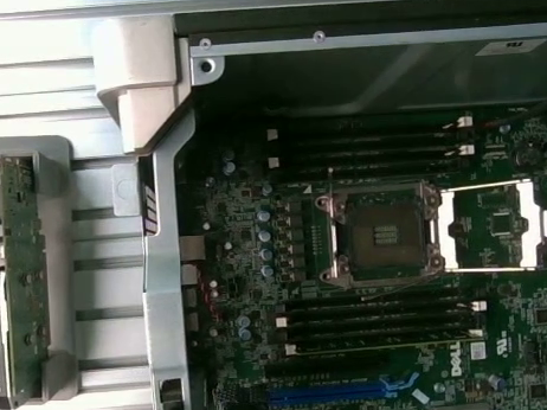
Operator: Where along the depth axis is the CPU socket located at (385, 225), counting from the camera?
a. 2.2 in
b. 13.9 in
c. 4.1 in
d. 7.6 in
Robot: b
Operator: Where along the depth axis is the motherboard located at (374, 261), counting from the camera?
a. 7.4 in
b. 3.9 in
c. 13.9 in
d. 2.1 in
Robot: c
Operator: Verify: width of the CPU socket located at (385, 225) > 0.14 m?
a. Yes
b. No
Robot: b
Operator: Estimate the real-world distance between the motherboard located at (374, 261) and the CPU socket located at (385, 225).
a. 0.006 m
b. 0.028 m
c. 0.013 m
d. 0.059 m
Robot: b
